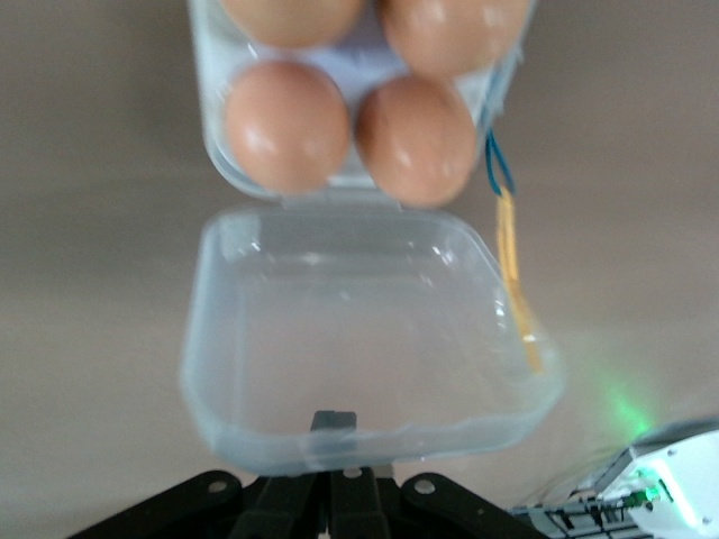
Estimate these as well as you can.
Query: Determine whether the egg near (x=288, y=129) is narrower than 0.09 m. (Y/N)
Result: Y
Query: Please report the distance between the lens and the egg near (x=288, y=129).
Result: around 13.2 cm
